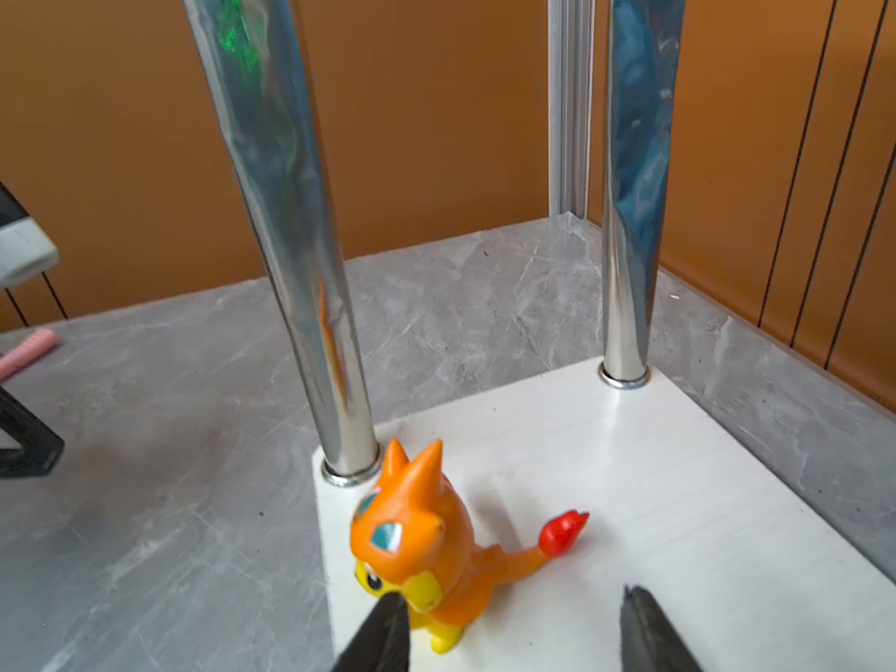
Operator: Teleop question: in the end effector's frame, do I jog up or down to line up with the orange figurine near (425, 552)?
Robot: Down.
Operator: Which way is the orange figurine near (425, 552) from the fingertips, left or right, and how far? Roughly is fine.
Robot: Left by 25 millimetres.
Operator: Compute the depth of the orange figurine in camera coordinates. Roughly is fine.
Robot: 154 millimetres.
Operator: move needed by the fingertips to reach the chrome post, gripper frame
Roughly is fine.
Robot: Left by 83 millimetres, up by 55 millimetres, forward by 123 millimetres.
